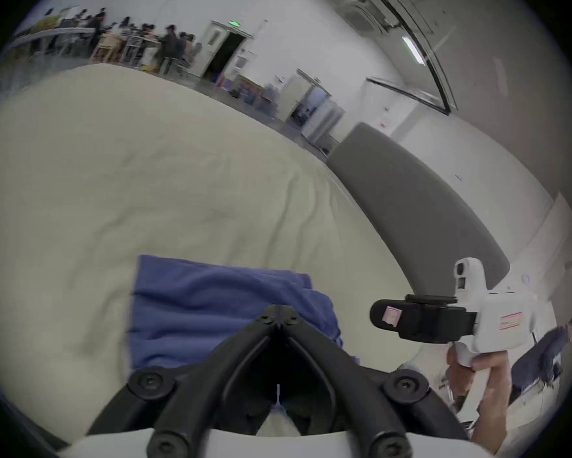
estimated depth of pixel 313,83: 5665 mm.
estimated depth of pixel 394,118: 6362 mm.
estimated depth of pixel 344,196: 1080 mm.
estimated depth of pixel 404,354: 388 mm.
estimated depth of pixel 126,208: 207 mm.
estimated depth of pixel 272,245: 367 mm.
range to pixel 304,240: 450 mm.
